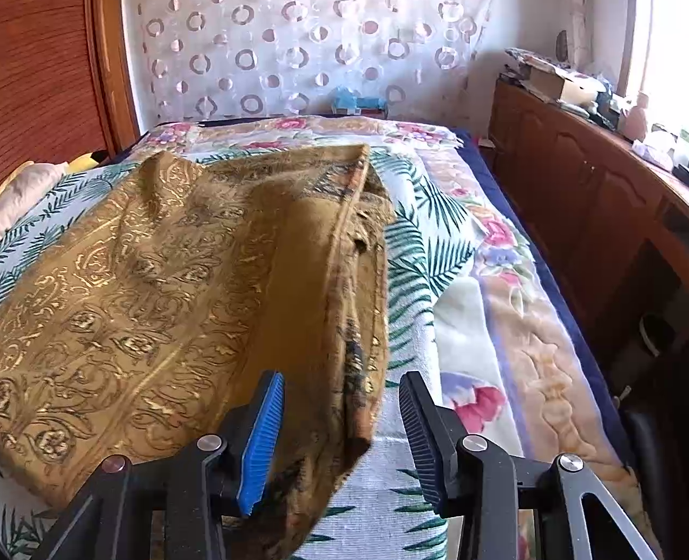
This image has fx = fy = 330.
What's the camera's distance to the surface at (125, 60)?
That's 147.7 centimetres.
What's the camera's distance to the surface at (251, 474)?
That's 6.9 centimetres.
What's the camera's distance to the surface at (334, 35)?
That's 158.3 centimetres.
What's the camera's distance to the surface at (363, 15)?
That's 148.4 centimetres.
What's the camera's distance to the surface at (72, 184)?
That's 37.0 centimetres.
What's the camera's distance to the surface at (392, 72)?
That's 171.5 centimetres.
